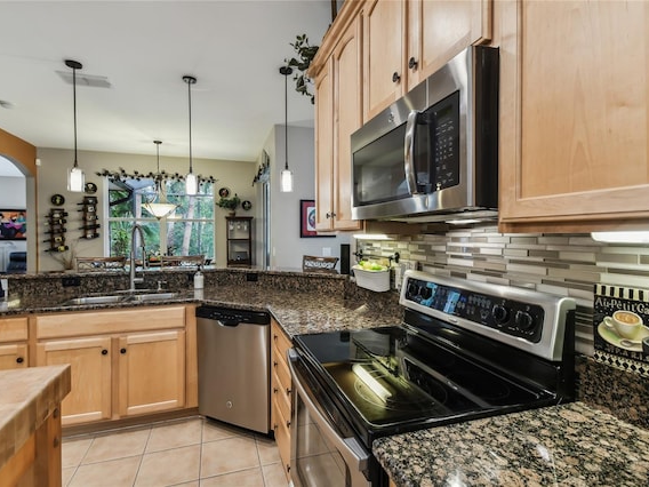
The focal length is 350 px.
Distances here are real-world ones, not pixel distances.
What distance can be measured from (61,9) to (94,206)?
4.51 meters

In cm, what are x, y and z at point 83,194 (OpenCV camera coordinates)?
(-419, -85, 600)

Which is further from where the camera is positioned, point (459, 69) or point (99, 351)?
point (99, 351)

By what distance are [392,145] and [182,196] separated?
630 cm

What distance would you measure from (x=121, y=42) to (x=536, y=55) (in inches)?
117

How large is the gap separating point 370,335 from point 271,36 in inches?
90.1

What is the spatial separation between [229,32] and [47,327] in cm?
235

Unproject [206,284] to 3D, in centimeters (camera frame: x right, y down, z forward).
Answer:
(-102, 35, 300)

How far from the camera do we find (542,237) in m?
1.10

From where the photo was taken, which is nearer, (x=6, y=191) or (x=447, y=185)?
(x=447, y=185)

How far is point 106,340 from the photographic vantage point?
7.46ft

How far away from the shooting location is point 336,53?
1871 mm

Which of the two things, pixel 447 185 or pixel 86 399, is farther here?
pixel 86 399

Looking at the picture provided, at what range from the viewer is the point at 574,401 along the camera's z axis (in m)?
0.95

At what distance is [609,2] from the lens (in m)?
0.63

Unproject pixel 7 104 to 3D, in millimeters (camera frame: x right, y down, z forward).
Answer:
(-3575, -1565, 3869)

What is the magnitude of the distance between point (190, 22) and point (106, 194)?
487cm

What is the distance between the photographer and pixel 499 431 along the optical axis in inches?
31.7

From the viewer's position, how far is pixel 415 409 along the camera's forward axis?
884 mm

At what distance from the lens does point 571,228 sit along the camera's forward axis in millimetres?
719

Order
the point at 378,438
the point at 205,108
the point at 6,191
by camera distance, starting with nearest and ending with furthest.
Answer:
the point at 378,438 < the point at 205,108 < the point at 6,191

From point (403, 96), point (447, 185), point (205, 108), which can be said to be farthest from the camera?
point (205, 108)

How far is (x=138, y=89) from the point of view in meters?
3.48
